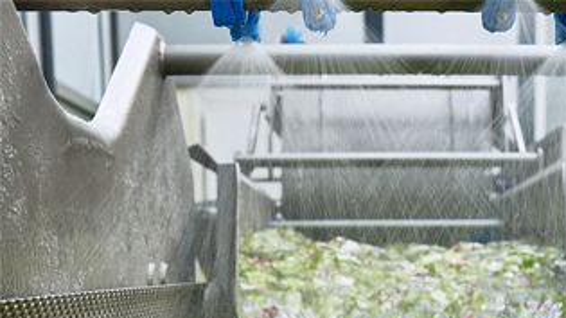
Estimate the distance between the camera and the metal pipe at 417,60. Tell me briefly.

Roughly 5.1 feet.

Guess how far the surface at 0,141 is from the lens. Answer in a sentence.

I'd say 3.8 feet.

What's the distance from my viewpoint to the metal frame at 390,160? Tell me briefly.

Looks like 6.0 feet.

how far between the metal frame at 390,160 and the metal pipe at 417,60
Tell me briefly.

Close to 1.0 feet.

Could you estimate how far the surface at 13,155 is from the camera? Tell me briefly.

3.8 feet or so.

